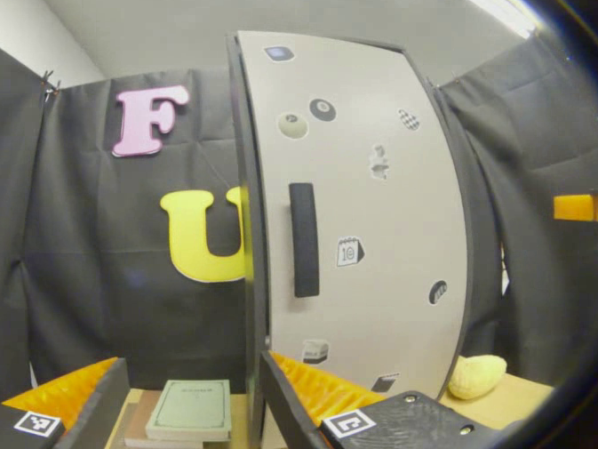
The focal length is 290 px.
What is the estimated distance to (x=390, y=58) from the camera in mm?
516

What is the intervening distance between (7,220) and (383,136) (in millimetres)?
1078

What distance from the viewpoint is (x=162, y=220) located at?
32.58 inches

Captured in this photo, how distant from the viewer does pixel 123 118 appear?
872mm

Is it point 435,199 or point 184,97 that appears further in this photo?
point 184,97

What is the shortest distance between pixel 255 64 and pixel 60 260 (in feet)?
2.876

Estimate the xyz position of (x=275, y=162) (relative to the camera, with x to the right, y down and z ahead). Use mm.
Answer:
(-28, -91, 363)

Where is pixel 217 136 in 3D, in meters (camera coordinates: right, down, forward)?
(-0.283, -0.369, 0.967)

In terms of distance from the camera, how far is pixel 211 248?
844 mm

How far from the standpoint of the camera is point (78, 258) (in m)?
0.706

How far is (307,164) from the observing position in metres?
0.380

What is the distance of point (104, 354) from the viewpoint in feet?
2.285

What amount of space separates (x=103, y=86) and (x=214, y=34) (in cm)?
161.2

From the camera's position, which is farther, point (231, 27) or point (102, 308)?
point (231, 27)

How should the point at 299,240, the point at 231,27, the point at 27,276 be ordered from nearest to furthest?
the point at 299,240
the point at 27,276
the point at 231,27

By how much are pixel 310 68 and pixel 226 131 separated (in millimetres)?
634

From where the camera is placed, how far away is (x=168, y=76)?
38.88 inches

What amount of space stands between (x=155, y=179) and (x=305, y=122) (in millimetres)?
676

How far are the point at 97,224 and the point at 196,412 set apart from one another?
2.403 ft

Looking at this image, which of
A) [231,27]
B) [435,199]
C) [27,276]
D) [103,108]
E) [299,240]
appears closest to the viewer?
[299,240]

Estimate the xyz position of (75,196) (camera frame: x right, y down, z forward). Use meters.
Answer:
(-0.757, -0.115, 0.754)

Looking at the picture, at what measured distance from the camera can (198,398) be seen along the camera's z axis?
55.4 centimetres

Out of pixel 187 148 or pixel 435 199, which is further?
pixel 187 148
